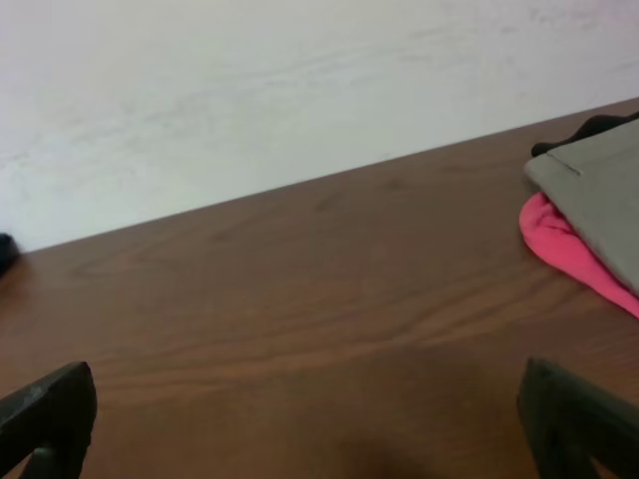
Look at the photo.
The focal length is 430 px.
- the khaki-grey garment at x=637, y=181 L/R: Right.
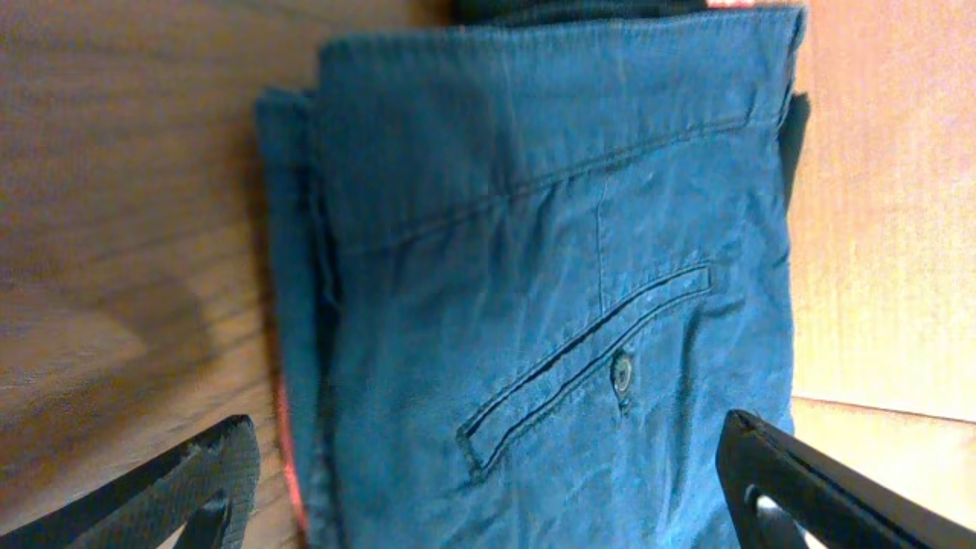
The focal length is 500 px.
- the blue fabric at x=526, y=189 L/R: Right.
